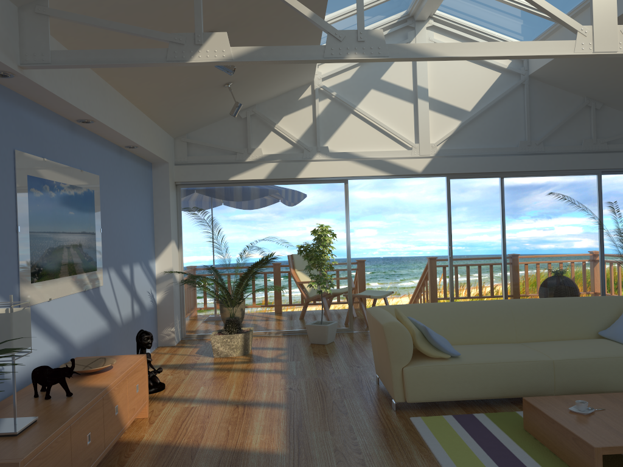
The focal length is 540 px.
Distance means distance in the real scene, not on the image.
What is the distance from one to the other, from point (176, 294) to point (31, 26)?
4.22m

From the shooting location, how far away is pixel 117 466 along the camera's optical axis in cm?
309

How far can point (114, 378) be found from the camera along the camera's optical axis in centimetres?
326

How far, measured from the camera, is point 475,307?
4.59 m

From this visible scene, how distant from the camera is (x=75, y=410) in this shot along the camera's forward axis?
8.75 feet

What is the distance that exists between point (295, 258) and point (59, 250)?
3574 mm

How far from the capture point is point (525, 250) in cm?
705

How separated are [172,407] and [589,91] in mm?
6221

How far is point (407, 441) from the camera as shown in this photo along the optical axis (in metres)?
3.30

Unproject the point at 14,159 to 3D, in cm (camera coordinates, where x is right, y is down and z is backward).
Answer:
(-175, -44, -318)

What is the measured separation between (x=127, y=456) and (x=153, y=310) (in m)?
3.20

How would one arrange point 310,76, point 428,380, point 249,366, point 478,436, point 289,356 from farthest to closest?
point 310,76, point 289,356, point 249,366, point 428,380, point 478,436

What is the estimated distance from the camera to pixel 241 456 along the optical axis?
316 cm

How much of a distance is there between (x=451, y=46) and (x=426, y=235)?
10786mm

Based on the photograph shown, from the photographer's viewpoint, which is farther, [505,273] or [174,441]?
[505,273]

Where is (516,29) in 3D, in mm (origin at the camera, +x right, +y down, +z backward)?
(2522, -2507, -6626)

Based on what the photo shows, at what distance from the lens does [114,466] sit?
3.08 meters

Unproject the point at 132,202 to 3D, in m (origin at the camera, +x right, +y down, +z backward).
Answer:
(-1.85, -0.32, -5.60)

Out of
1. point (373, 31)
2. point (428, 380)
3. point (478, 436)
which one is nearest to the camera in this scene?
point (373, 31)

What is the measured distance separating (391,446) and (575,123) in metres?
5.60

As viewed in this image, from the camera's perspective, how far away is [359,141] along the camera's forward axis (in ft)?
22.9

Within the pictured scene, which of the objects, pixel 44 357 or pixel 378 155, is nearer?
pixel 44 357

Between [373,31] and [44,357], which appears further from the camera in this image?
[44,357]
